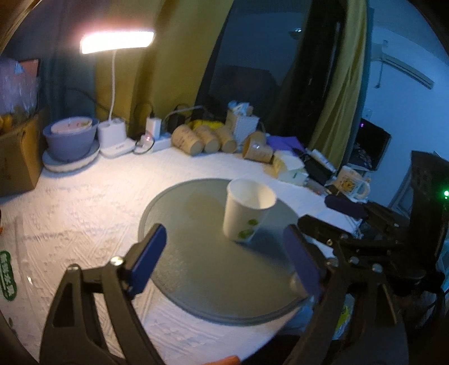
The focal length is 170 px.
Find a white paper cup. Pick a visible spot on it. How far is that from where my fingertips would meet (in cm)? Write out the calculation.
Where the fingertips would meet: at (223, 226), depth ≈ 13.1 cm
White paper cup: at (250, 199), depth ≈ 27.8 cm
Forward = object depth − fingertip depth = 27.8 − 13.1 = 14.7 cm
Right of the fingertips ≈ 4.4 cm
Down from the fingertips ≈ -0.6 cm
Distance = √(forward² + right² + down²) = √(14.7² + 4.4² + (-0.6)²) = 15.4 cm
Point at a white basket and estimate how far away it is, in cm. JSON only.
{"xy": [240, 126], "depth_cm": 60.7}
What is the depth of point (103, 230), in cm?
20.7
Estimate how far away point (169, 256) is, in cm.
21.2
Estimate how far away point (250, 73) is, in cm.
72.2
